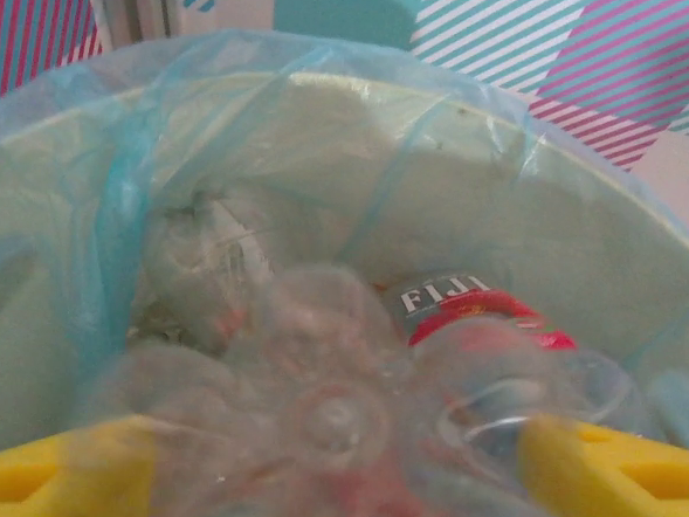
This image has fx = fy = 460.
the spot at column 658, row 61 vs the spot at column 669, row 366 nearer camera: The spot at column 669, row 366
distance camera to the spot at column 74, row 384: 0.182 m
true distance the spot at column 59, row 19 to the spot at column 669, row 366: 0.318 m
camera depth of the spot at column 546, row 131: 0.182 m
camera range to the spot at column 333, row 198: 0.223 m
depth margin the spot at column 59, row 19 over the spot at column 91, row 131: 0.084 m
